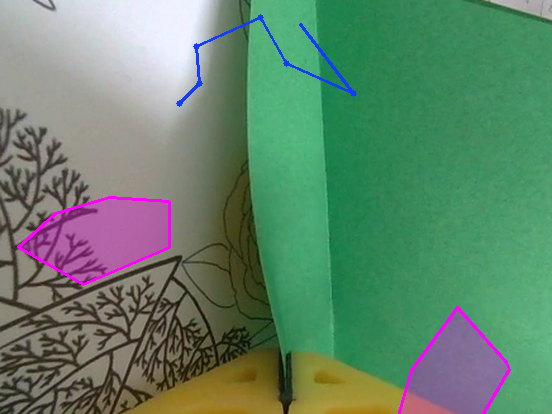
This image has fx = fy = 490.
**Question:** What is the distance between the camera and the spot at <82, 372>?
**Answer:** 7 centimetres

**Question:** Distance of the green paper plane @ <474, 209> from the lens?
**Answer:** 9 centimetres

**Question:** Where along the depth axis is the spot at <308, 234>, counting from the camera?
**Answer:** 9 centimetres

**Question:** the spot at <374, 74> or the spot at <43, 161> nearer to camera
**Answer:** the spot at <43, 161>

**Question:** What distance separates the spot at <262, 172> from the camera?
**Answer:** 9 centimetres

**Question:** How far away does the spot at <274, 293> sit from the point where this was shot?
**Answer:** 9 centimetres

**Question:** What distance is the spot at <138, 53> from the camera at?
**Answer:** 7 centimetres

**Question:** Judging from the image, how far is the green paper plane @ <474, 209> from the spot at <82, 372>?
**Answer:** 7 centimetres

